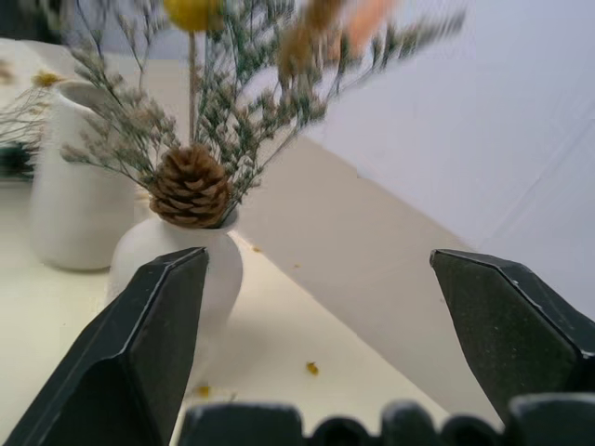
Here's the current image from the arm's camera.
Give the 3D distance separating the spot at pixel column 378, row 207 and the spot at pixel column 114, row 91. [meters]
~0.568 m
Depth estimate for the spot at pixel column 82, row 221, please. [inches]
~11.1 in
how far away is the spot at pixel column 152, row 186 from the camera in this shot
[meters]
~0.173 m
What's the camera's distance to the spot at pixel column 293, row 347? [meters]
~0.341 m
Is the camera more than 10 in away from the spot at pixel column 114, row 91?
nope
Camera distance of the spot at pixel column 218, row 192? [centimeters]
~17.5 cm
